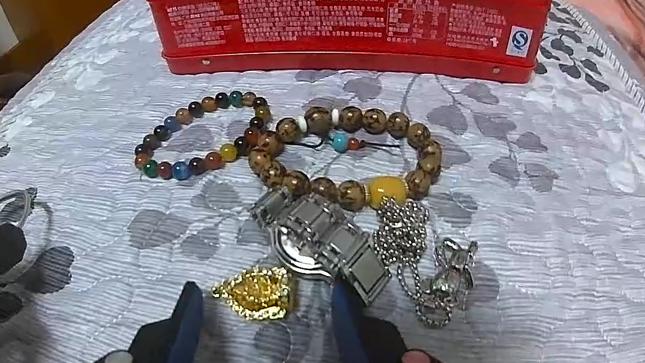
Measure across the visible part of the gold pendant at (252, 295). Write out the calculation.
Actual size ~ 2.0 cm
Opposite edges: (252, 267), (252, 321)
Size in the image = 321 - 267 = 54 px
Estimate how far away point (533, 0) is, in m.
0.140
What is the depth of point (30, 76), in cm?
142.7
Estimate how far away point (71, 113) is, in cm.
22.1
